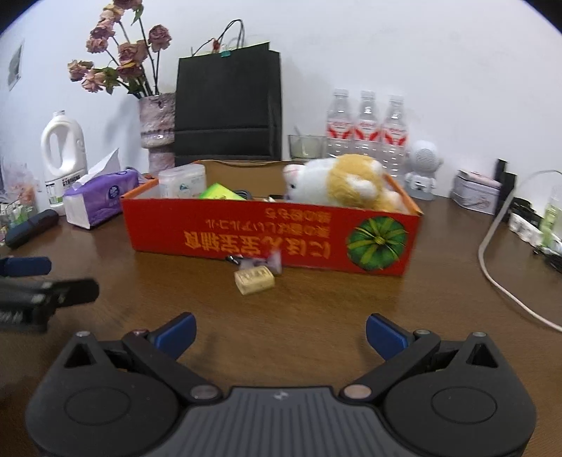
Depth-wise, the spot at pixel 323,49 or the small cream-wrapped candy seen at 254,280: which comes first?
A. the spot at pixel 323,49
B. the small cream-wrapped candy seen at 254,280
B.
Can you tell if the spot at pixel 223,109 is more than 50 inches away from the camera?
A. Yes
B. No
B.
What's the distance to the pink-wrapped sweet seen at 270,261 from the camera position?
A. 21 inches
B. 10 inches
B.
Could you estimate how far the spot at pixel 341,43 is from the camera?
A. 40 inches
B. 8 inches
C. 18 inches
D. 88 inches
C.
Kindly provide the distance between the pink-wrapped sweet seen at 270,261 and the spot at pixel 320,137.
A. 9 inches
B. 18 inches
B.
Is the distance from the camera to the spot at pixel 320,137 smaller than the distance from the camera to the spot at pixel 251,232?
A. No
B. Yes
A.
